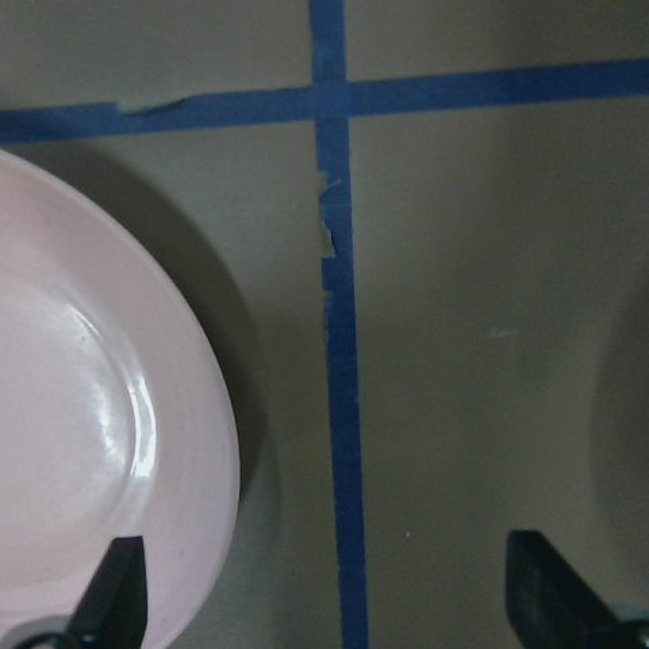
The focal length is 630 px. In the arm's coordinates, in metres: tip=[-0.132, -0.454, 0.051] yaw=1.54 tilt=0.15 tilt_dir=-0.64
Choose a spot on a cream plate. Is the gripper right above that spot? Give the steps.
Cream plate: pixel (34, 409)
Going straight down, the gripper lands at: (325, 456)
Error right in the picture ≈ -0.101 m
Error up in the picture ≈ 0.017 m
Picture right, in the arm's axes = (cos(yaw), sin(yaw)) = (cos(1.54), sin(1.54)) = (0.031, 1.000)
Picture up, in the arm's axes = (-sin(yaw), cos(yaw)) = (-1.000, 0.031)
Move = error right * picture right + error up * picture up = -0.101 * (0.031, 1.000) + 0.017 * (-1.000, 0.031) = (-0.020, -0.100) m
Target = tip + move = (-0.132, -0.454) + (-0.020, -0.100) = (-0.152, -0.554) m
Length of the move = sqrt((-0.020)^2 + (-0.100)^2) = 0.102 m
Lined up (within 0.02 m)? 0.102 >= 0.02, so no
